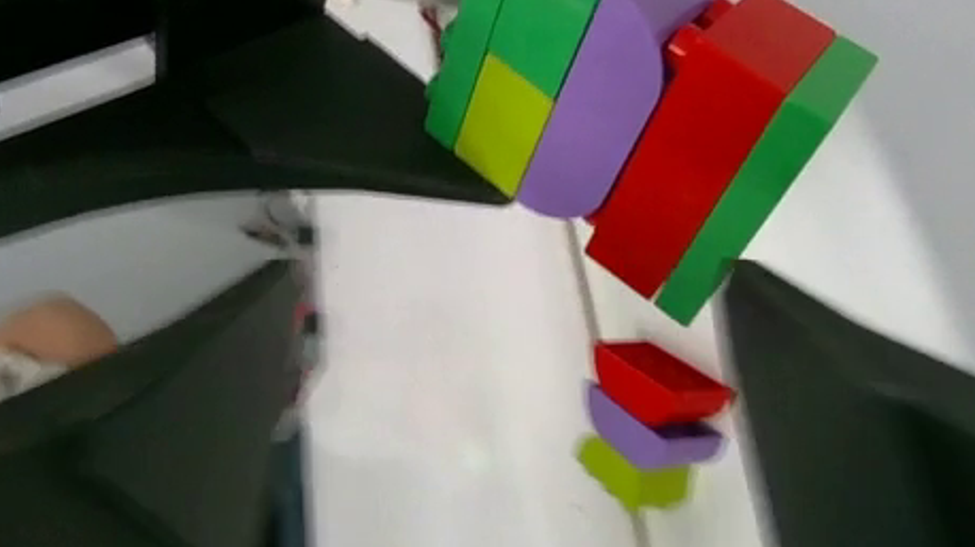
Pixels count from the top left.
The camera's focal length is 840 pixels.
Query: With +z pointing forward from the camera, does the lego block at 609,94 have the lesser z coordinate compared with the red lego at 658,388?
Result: yes
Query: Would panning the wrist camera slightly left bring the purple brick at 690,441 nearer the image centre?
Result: no
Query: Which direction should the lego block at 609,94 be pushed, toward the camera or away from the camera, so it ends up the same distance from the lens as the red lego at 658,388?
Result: away from the camera
